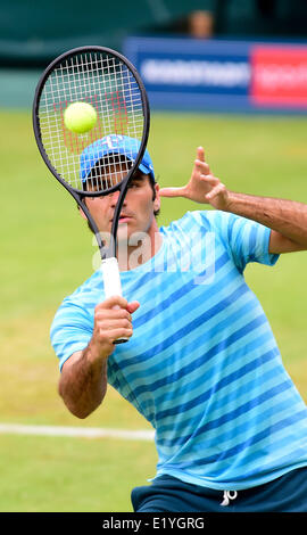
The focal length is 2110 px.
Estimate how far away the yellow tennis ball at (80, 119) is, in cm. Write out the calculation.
Edge pixels: (63, 117), (96, 117)
Actual span ≈ 16.5 cm
Span in the image = 96 - 63 = 33 px
Distance from the camera = focal length × actual span / span in the image = 2110 × 16.5 / 33 = 1055.0 cm
